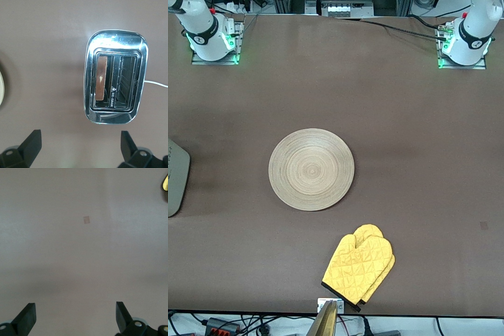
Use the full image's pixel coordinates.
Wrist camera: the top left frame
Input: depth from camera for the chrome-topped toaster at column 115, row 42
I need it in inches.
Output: About 12.5 in.
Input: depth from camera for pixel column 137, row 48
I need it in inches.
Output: About 12.5 in.
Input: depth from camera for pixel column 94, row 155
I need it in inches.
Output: About 24.6 in.
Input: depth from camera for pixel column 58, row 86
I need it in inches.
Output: About 21.3 in.
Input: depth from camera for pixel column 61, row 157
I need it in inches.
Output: About 25.0 in.
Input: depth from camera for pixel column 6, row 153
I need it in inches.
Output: About 4.3 in.
